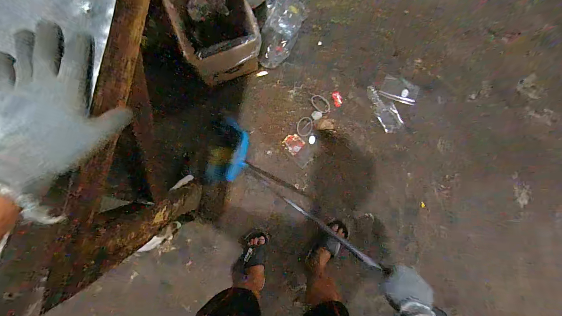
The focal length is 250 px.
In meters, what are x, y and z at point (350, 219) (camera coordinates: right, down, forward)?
(0.299, 0.264, 1.073)

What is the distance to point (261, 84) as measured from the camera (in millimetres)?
1160

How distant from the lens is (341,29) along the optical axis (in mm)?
1168

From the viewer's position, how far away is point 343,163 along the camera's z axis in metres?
1.155

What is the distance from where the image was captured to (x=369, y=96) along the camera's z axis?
1249 millimetres

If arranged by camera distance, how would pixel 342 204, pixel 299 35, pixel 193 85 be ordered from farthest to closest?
pixel 299 35
pixel 342 204
pixel 193 85

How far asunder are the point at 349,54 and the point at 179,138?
872 mm

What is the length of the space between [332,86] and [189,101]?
26.92 inches

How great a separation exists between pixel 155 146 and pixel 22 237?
1.936 feet

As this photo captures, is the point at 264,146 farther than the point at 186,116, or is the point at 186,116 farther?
the point at 264,146

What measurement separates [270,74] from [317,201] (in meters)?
0.625

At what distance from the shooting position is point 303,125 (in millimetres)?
1202

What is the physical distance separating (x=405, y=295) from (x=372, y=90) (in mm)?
971

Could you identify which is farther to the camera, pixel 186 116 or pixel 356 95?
pixel 356 95

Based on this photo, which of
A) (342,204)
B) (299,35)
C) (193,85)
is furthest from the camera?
(299,35)

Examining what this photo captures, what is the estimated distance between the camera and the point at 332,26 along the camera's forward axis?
46.32 inches

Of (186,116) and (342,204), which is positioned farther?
(342,204)

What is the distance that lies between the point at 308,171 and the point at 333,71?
52.7cm

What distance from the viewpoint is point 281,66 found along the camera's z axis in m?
1.160

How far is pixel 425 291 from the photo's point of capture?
49.0 cm

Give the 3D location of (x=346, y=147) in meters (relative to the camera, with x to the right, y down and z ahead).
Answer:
(0.307, -0.050, 1.170)

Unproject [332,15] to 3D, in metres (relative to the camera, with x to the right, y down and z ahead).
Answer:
(0.241, -0.661, 1.156)

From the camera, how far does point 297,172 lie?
3.814 ft
